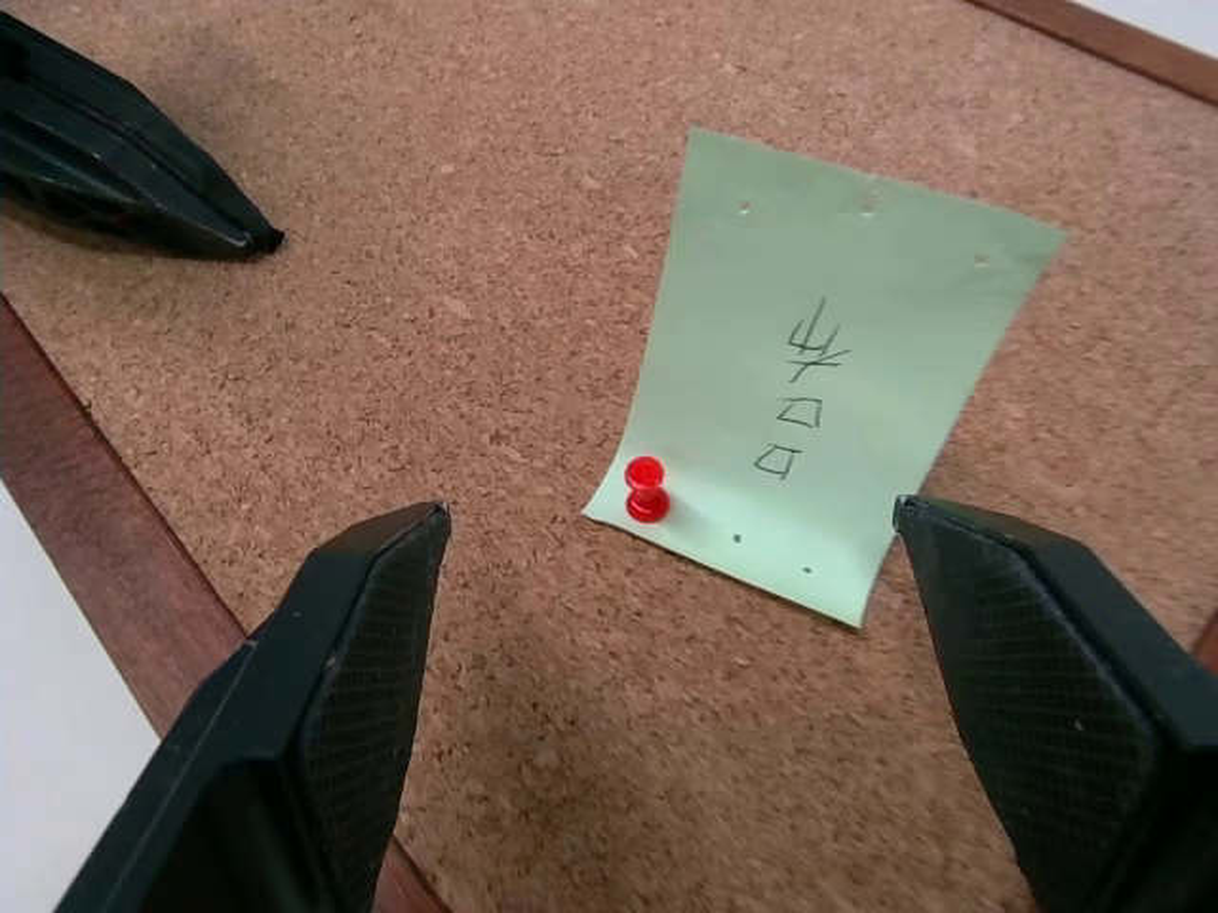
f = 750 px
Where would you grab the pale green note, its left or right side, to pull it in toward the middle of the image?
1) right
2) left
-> 2
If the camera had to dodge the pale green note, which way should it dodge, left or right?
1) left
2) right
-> 1
